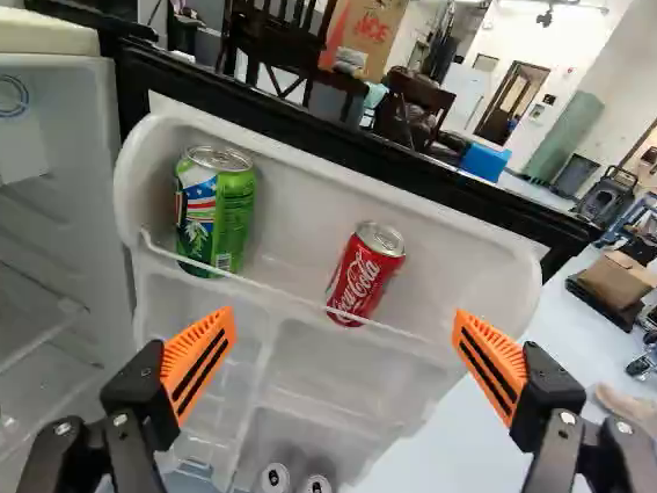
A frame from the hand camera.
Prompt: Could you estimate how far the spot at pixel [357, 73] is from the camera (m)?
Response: I'd say 2.04 m.

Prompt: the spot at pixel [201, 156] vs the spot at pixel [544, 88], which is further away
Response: The spot at pixel [544, 88], I'd say.

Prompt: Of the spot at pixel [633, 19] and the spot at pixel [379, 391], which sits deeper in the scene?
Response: The spot at pixel [633, 19] is further away.

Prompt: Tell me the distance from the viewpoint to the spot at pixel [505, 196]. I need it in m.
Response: About 0.25 m from the camera.

